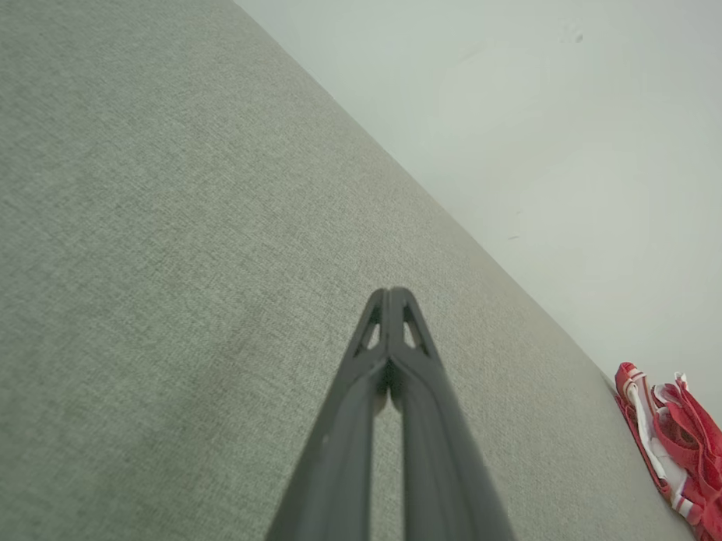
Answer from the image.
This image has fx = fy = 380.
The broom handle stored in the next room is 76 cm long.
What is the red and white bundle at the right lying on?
The grey-green textured surface

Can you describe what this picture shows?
A gripper with two dark fingers is held over a plain grey-green textured surface, with a crumpled red and white cloth at the right edge and a pale wall behind.

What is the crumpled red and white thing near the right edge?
A piece of cloth

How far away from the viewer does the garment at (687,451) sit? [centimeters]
around 38.3 centimetres

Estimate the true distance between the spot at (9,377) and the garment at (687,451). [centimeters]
around 55.4 centimetres

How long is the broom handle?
The broom handle is 76 cm long.

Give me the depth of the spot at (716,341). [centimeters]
around 63.3 centimetres

